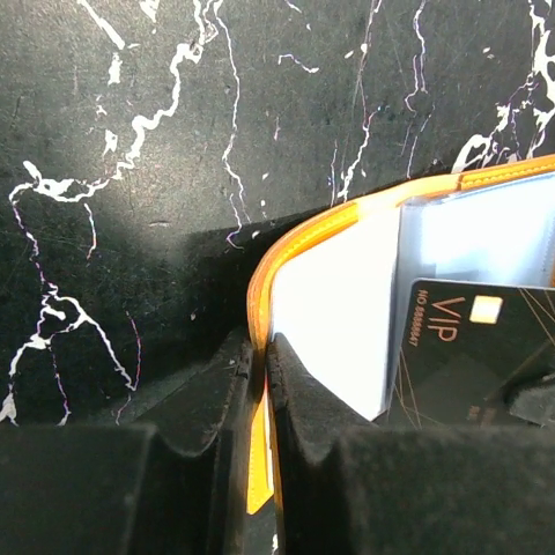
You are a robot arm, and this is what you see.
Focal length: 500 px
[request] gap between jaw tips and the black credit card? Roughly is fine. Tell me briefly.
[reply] 0.08 metres.
